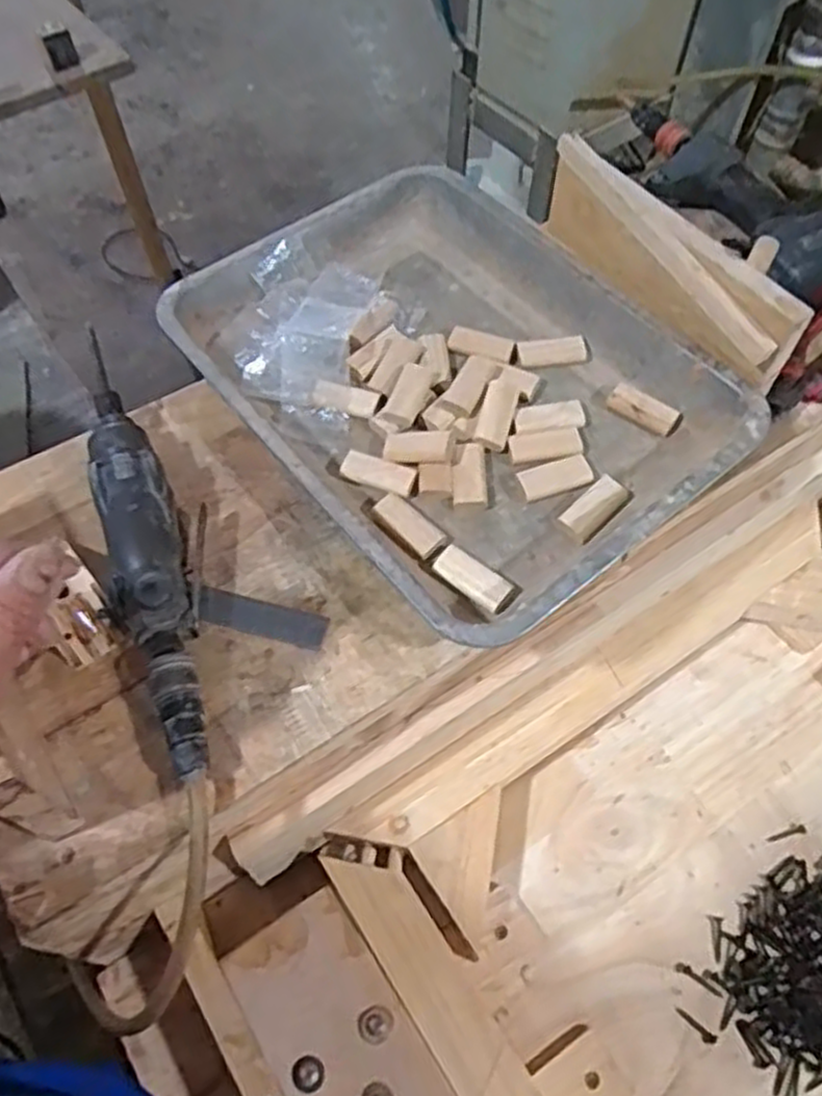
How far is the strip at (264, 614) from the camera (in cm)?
51.0
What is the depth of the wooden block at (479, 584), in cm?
52.3
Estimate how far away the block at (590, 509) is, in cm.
55.1
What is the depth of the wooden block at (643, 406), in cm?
59.3
